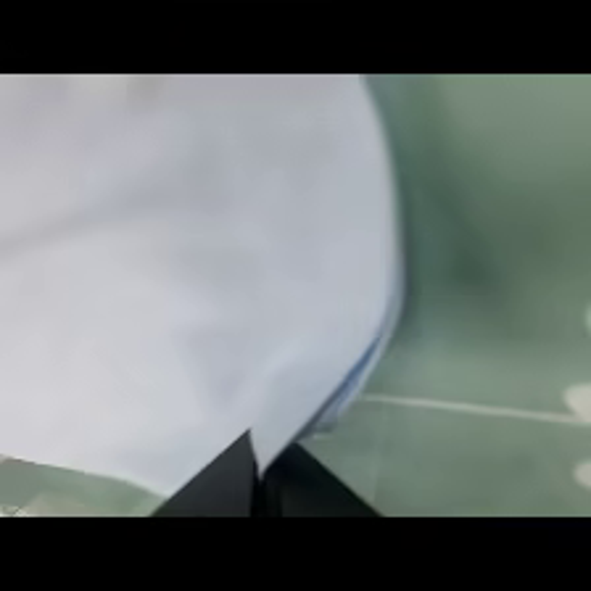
- point (526, 365) z distance from camera: 17.0 cm
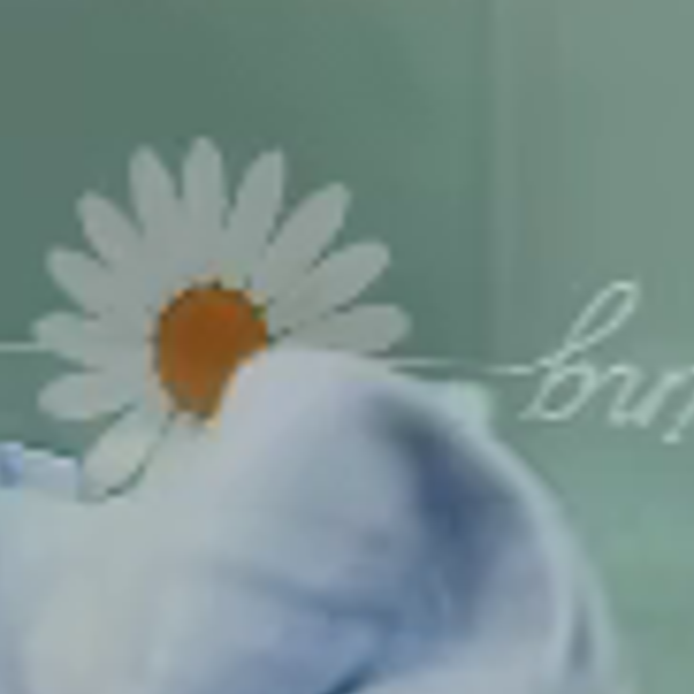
- point (148, 430) z distance from camera: 52.0 cm
